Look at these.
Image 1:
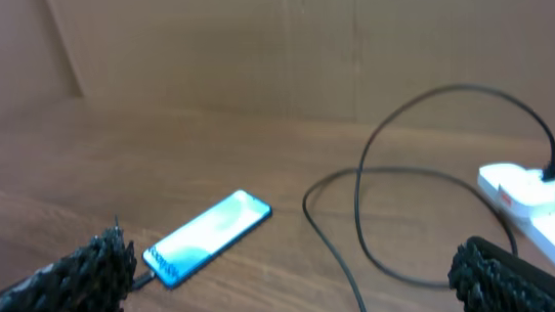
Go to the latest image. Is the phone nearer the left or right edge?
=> left
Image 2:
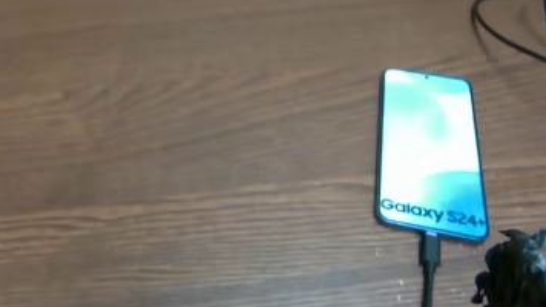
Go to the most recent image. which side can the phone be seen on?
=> right
